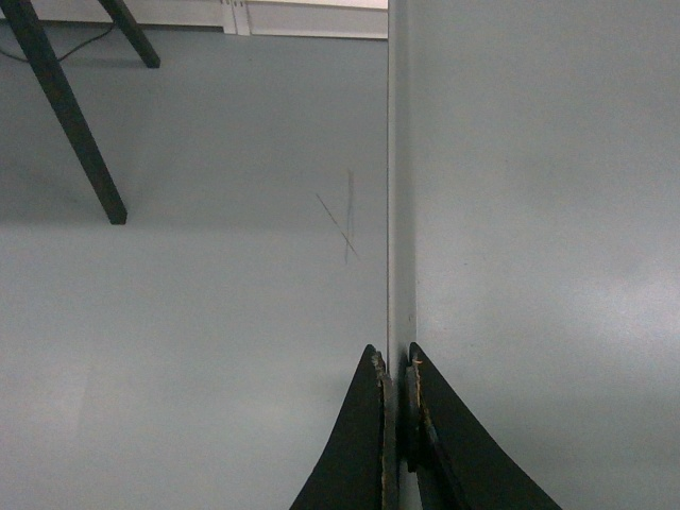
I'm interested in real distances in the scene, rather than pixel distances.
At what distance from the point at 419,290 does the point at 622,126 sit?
0.266 ft

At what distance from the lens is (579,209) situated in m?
0.12

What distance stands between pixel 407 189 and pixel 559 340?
64 mm

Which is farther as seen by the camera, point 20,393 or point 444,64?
point 20,393

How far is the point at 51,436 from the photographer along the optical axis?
33.71 inches

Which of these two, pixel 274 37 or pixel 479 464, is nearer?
pixel 479 464

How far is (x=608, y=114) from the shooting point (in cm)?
13.2

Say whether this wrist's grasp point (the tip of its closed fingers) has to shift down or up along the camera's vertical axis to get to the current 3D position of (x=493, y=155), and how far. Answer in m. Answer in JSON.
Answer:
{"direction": "up", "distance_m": 0.054}

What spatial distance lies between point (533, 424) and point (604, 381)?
22mm

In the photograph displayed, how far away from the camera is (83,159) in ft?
2.98

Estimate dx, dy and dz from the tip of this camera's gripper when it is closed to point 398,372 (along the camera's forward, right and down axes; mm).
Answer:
(-13, 1, 0)

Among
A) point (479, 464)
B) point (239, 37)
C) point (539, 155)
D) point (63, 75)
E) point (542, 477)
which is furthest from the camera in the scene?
point (239, 37)

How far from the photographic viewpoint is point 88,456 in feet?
2.77

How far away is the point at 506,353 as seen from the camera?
4.16 inches

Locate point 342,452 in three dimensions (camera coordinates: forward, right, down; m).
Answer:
(0.066, -0.001, 0.029)

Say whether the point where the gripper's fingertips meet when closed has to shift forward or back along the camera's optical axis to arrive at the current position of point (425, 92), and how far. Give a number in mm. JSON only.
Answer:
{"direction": "forward", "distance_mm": 44}

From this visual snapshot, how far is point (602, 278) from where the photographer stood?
4.57 inches

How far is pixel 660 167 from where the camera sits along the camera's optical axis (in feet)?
0.43

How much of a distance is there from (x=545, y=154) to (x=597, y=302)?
4.5 centimetres

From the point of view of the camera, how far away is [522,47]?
142mm

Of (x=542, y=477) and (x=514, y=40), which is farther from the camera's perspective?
(x=514, y=40)

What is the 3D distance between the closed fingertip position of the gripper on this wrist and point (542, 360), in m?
0.04

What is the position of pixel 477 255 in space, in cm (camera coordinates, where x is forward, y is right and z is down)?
(11.5, 3.4, -0.2)

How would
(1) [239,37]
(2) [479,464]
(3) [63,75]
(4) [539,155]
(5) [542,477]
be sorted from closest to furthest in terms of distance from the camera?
1. (2) [479,464]
2. (5) [542,477]
3. (4) [539,155]
4. (3) [63,75]
5. (1) [239,37]

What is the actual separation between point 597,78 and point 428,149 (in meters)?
0.06

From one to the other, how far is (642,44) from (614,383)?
0.12 metres

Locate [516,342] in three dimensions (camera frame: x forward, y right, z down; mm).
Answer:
(106, 41, 20)
